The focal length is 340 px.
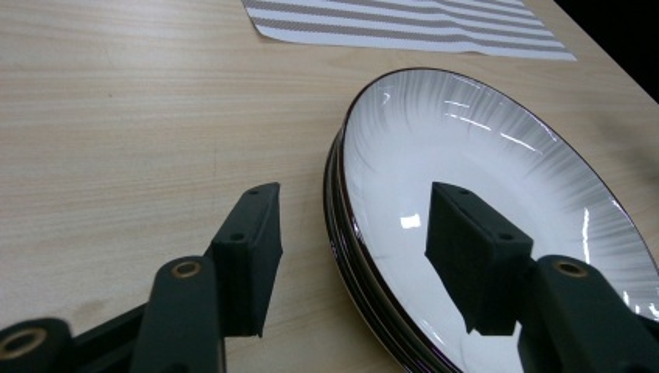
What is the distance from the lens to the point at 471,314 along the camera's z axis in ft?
0.259

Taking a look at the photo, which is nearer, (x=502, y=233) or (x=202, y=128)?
(x=502, y=233)

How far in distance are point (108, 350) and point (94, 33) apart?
0.627 feet

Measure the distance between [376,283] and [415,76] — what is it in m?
0.127

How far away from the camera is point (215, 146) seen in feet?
0.573

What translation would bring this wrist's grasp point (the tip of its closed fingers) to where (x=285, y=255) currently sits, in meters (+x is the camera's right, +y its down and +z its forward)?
(-0.030, 0.025, 0.044)

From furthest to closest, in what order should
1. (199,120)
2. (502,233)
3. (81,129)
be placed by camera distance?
(199,120), (81,129), (502,233)

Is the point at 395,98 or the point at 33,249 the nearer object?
the point at 33,249

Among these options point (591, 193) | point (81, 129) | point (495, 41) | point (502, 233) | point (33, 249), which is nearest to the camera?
point (502, 233)

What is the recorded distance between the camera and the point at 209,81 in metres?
0.197

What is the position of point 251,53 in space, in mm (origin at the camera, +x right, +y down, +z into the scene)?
(-52, -88, 223)

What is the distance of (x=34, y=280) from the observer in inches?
4.67

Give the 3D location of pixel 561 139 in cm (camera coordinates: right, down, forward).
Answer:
(14.8, -3.0, 21.3)

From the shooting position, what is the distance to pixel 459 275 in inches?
3.34

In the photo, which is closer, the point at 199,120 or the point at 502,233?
the point at 502,233

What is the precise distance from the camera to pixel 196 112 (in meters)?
0.182

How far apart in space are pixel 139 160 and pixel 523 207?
0.734 ft

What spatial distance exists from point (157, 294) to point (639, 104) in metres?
0.606

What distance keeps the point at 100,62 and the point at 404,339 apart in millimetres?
197

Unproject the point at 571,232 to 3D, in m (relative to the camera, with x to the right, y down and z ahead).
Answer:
(0.149, 0.028, 0.207)

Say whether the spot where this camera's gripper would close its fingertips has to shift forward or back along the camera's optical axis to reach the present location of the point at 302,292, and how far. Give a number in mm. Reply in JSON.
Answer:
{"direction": "forward", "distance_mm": 38}

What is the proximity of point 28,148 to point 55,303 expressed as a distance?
0.069 m

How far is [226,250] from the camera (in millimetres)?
71

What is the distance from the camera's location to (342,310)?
15.4 cm

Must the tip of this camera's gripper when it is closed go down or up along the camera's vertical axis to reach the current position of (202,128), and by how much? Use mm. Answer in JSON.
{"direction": "up", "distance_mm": 38}

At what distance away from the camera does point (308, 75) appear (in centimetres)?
23.2

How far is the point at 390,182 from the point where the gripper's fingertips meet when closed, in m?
0.073
